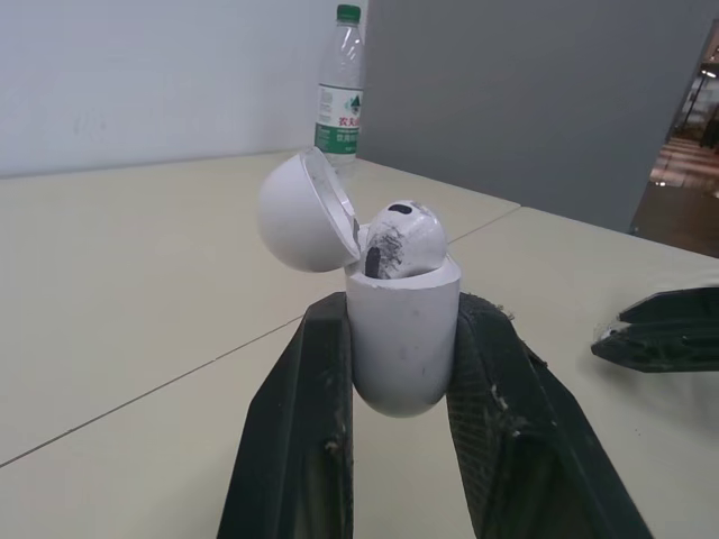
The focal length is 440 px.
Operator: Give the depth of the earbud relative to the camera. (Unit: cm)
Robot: 7.3 cm
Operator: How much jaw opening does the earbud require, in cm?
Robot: 1.3 cm
